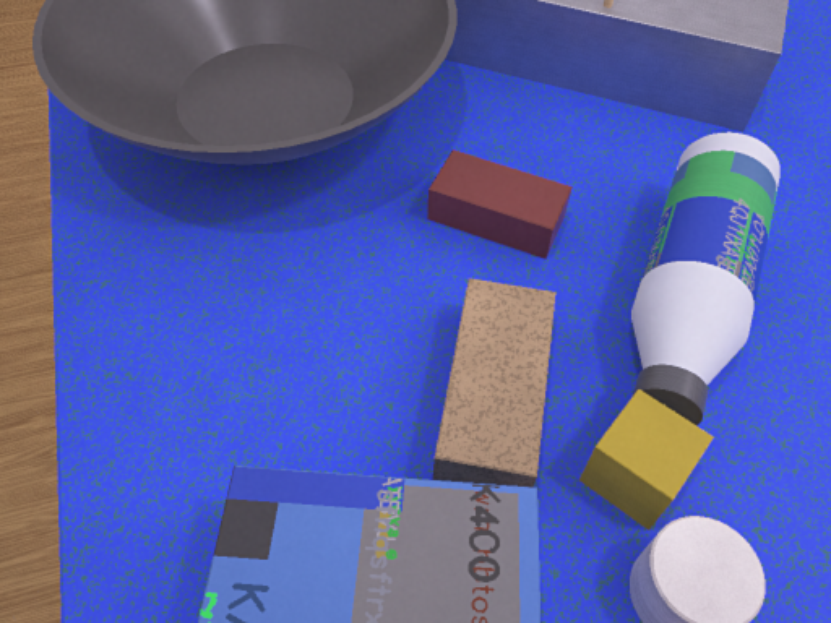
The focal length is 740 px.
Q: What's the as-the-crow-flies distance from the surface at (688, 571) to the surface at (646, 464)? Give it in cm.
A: 4.2
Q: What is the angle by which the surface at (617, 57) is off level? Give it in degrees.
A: 90
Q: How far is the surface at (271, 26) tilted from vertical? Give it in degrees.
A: 50
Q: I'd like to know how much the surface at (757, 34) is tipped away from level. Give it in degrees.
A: 0
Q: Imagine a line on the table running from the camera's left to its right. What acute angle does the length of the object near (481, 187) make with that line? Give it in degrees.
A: 24
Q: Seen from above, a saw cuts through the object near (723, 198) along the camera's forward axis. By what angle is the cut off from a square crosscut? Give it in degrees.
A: 67
